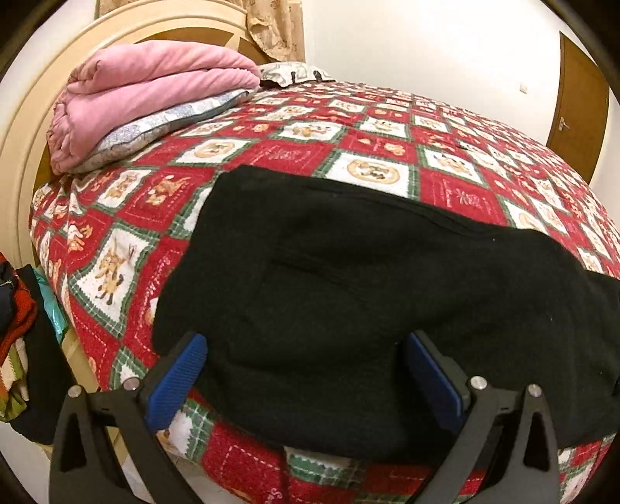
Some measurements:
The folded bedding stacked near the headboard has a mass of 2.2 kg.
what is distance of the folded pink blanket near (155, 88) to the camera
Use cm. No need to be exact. About 28 centimetres
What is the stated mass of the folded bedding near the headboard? 2.2 kg
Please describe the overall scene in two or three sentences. The photograph shows a bedroom with a bed covered by a patterned spread of patchwork squares, with folded bedding near the curved headboard. A dark piece of fabric lies at the edge of the bed, in front of a two-fingered gripper. A white wall and a closed door are visible in the background.
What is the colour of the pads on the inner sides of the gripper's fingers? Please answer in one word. Blue
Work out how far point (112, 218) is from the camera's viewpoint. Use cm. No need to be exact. About 19 centimetres
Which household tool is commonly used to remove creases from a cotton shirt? A clothes iron
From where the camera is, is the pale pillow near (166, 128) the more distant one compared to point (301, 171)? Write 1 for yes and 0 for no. 1
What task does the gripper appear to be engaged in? Handling a garment on a bed
